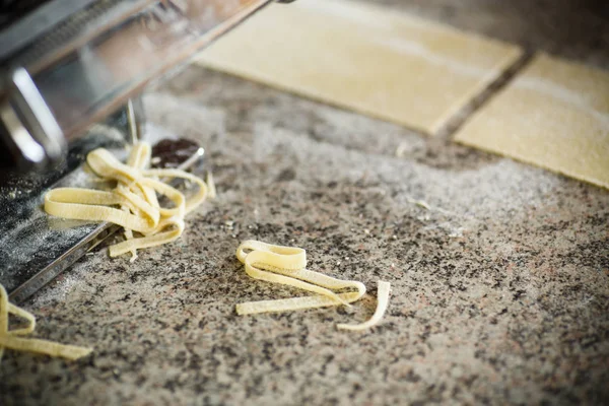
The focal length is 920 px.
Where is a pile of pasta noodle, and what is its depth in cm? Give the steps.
Location: (130, 199)
Edges: (47, 193), (197, 205)
Span in pixels = sqrt((197 - 47)^2 + (205 - 193)^2) = 150 px
Real span: about 7.0 cm
Depth = focal length * real span / span in pixels = 920 * 7.0 / 150 = 42.9 cm
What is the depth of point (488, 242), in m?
0.43
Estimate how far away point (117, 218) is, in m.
0.41
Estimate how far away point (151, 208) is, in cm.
42.2
